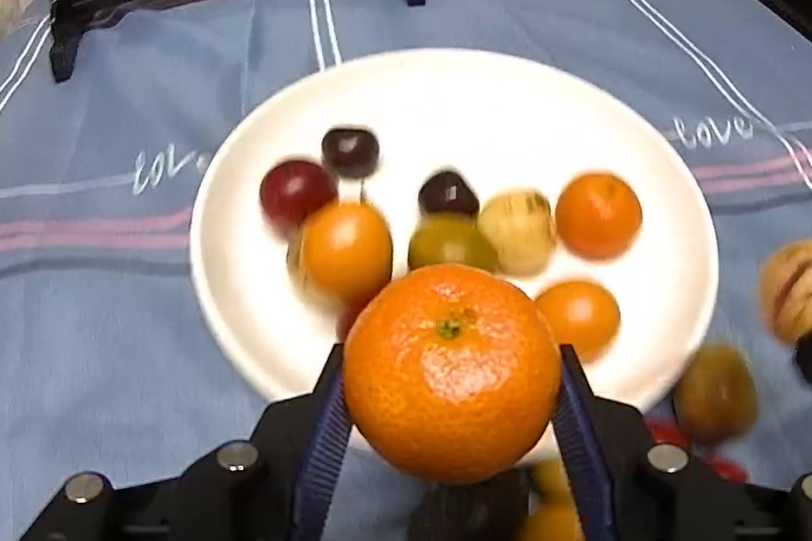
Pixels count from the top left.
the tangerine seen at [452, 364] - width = 42 mm.
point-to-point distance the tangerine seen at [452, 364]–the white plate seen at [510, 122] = 252 mm.
